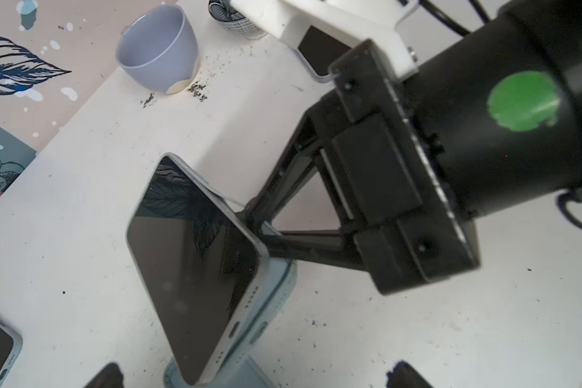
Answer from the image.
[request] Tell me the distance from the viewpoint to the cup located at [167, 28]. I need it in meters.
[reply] Around 0.489 m.
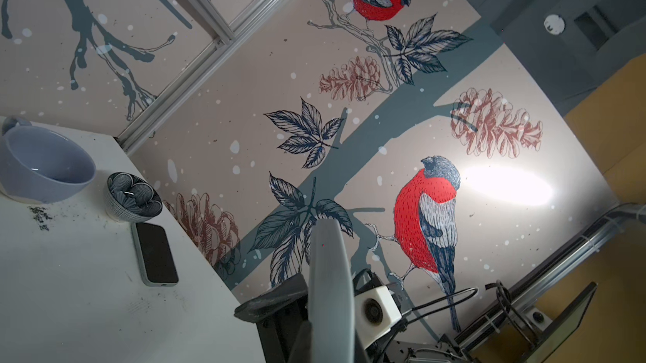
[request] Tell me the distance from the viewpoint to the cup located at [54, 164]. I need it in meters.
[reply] Around 0.453 m.
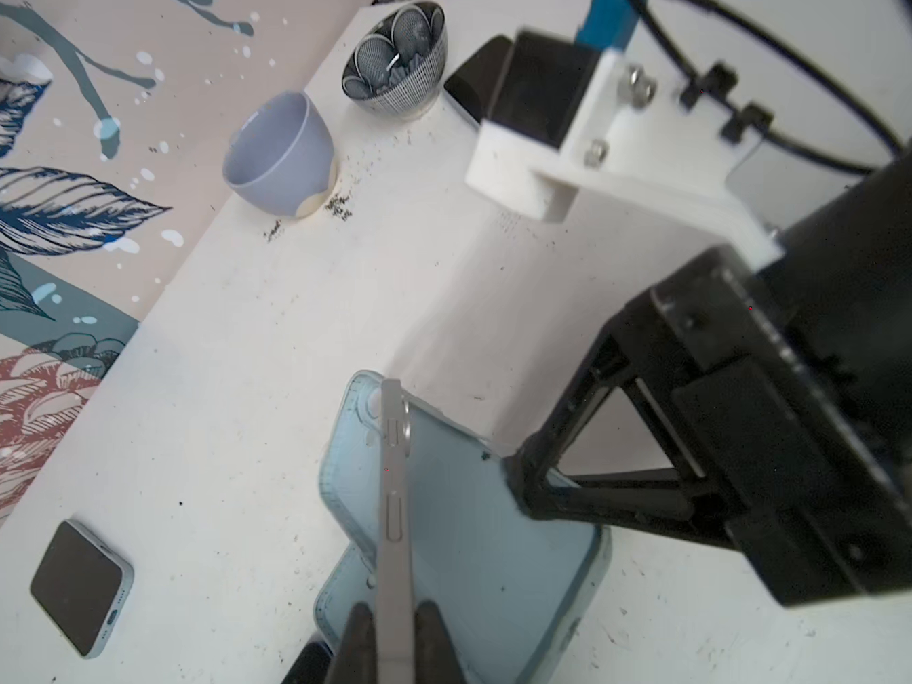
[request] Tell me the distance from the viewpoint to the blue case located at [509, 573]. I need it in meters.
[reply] Around 0.168 m.
